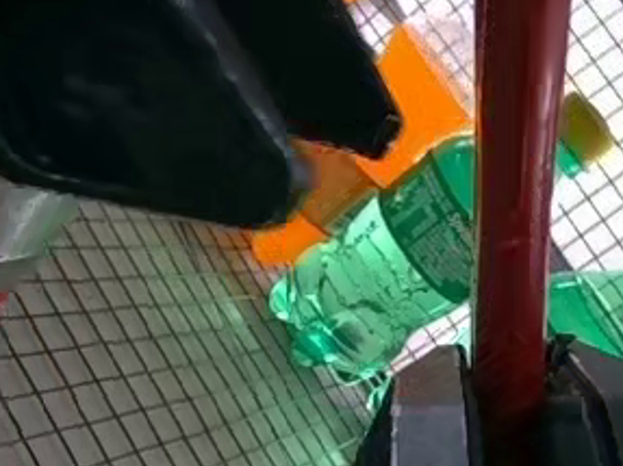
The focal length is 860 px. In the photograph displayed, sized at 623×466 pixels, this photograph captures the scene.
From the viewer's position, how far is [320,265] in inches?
14.31

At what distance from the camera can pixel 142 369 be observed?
0.287 m

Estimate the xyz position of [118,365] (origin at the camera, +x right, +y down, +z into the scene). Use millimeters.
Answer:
(-61, 42, 280)

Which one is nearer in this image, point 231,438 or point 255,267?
point 231,438

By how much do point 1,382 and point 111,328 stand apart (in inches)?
2.14

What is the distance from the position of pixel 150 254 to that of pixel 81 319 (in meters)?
0.060

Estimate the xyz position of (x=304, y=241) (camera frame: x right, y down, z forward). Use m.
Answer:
(-0.002, 0.004, 0.377)

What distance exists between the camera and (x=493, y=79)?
0.259 ft

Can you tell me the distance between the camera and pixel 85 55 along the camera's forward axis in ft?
0.210

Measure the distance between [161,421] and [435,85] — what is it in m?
0.176

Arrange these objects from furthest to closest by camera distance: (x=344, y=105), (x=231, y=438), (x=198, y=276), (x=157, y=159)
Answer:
(x=198, y=276) > (x=231, y=438) > (x=344, y=105) > (x=157, y=159)

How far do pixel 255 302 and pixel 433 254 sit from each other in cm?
8.6

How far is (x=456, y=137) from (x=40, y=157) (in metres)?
0.296

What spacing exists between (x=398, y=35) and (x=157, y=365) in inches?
6.83

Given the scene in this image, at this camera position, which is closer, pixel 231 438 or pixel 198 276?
pixel 231 438

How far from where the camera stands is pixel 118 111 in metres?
0.065

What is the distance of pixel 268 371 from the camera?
1.141 feet

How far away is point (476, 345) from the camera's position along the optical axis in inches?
3.31

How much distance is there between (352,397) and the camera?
1.264 feet

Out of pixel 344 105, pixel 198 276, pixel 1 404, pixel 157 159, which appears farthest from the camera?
pixel 198 276

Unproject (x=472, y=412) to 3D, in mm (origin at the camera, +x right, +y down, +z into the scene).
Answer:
(15, 17, 79)

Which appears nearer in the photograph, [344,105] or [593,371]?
[593,371]

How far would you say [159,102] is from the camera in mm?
64
